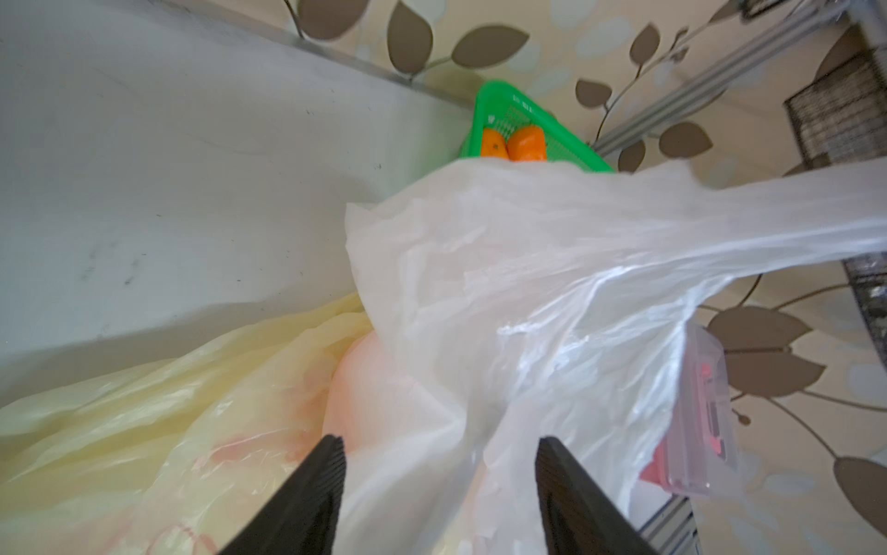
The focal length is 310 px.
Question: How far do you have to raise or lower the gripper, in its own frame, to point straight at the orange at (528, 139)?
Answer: Up: 0.050 m.

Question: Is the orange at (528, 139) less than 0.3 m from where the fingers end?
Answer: No.

